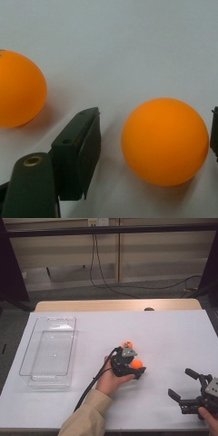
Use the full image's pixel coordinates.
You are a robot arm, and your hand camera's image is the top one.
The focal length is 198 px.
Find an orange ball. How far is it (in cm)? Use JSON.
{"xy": [164, 141], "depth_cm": 7.5}
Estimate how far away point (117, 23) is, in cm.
17.6
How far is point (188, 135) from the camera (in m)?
0.077
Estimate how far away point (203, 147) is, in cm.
8.1
